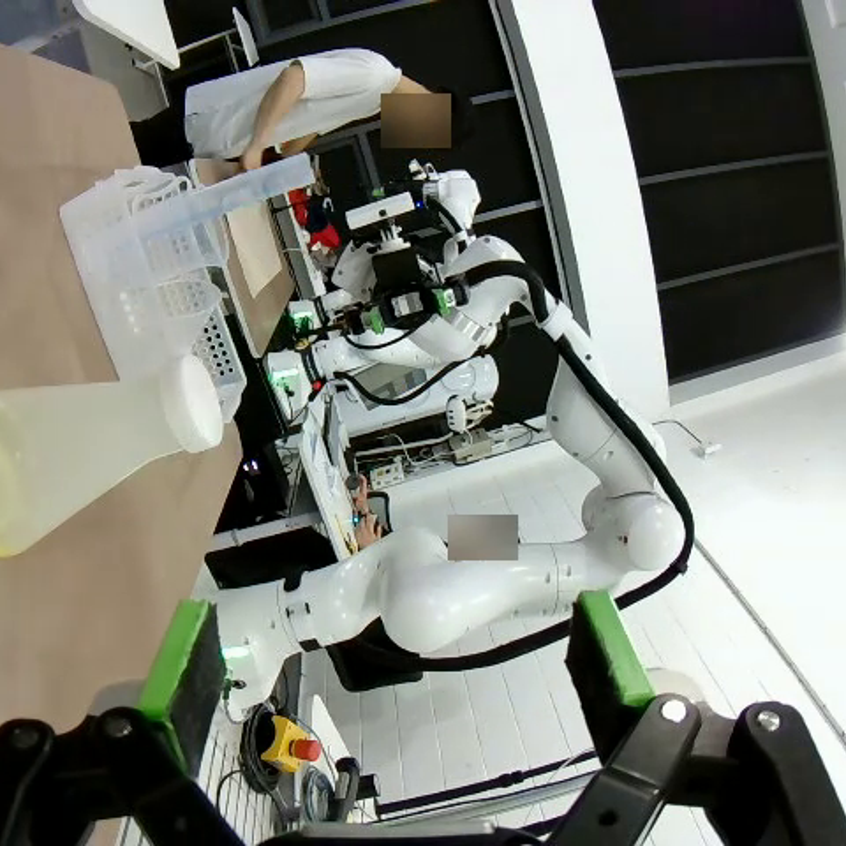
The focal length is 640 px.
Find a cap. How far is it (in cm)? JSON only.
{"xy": [187, 392], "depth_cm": 31.2}
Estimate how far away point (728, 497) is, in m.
3.815
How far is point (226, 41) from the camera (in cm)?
356.5
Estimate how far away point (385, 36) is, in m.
3.883
